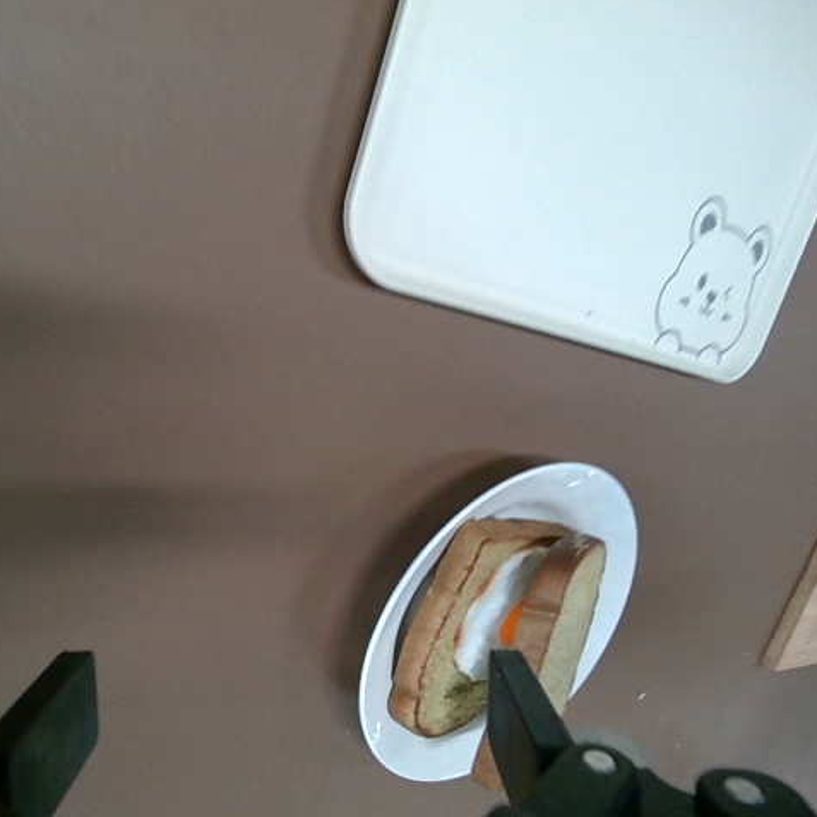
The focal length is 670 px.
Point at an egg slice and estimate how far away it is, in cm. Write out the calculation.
Location: (492, 619)
Edges: (466, 674), (528, 550)
Apparent span = √((528 - 466)² + (674 - 550)²) = 139 px
Physical span ≈ 8.0 cm
Depth = focal length × physical span / apparent span = 670 × 8.0 / 139 = 38.6 cm
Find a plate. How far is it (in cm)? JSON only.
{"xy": [576, 495], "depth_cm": 39.4}
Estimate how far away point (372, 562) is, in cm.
36.3
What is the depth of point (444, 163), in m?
0.302
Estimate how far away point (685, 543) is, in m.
0.546
